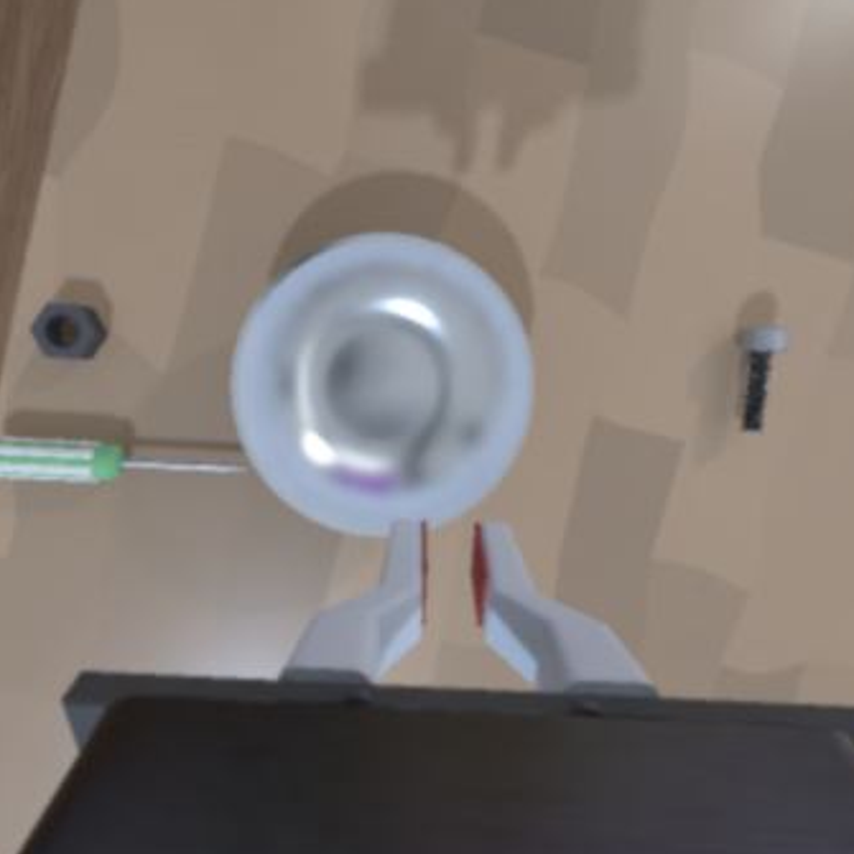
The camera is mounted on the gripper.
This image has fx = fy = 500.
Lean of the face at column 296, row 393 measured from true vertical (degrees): 55
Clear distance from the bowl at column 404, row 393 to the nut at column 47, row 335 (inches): 2.9
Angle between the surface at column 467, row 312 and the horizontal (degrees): 50
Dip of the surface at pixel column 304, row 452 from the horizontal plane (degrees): 45
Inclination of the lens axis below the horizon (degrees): 78
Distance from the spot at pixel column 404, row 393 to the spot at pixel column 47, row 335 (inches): 6.8
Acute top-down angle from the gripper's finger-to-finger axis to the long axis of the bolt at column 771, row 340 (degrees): 86
